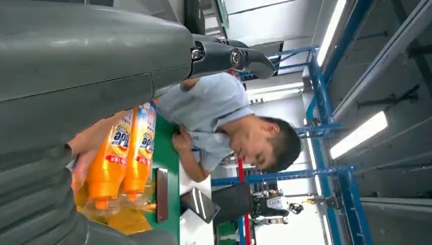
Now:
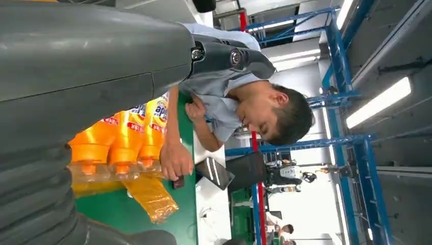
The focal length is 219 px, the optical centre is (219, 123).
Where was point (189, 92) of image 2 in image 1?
[177, 125]
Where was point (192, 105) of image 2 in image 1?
[179, 137]
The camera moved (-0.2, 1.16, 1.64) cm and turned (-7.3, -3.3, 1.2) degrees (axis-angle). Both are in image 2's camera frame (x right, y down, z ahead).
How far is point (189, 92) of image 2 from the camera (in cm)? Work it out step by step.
In image 1: (177, 125)
Lens distortion: small
Corrected for the turn = (177, 125) rotated by (7.3, 3.3, -1.2) degrees = (189, 98)
Shift in y = 98 - 92 = 6 px, too small to triangulate
Depth ~ 84.6 cm
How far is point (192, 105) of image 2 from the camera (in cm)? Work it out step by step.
In image 1: (179, 137)
Lens distortion: small
Corrected for the turn = (179, 137) rotated by (7.3, 3.3, -1.2) degrees = (192, 110)
Shift in y = 110 - 105 = 5 px, too small to triangulate
Depth ~ 83.1 cm
